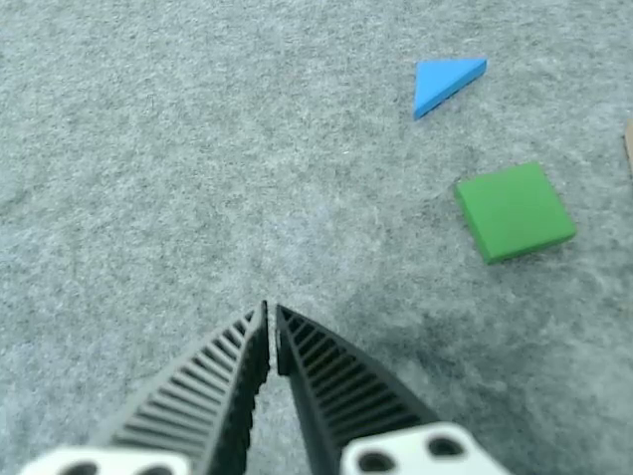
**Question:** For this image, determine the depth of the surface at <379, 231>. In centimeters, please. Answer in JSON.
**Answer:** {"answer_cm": 20.2}

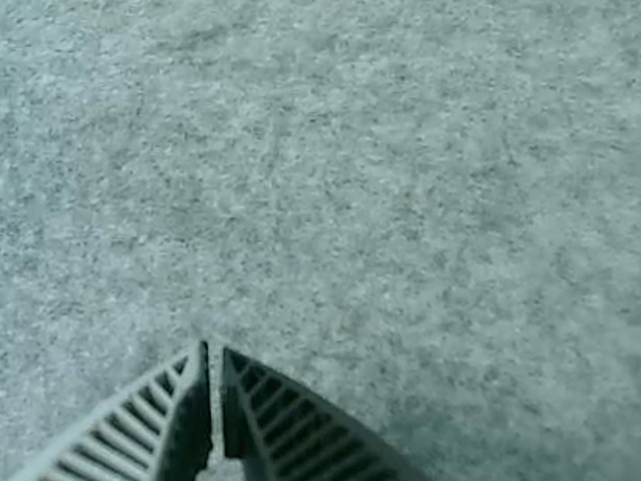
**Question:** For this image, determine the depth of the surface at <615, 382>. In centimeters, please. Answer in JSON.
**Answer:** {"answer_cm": 17.8}

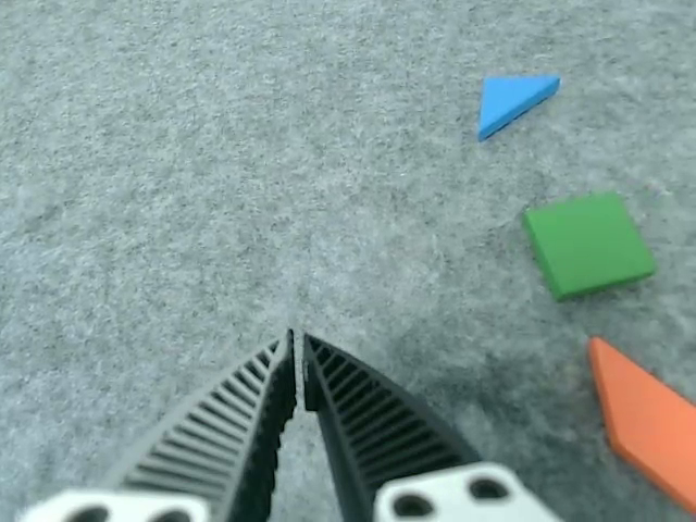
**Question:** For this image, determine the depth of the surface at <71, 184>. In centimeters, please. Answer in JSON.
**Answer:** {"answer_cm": 26.7}

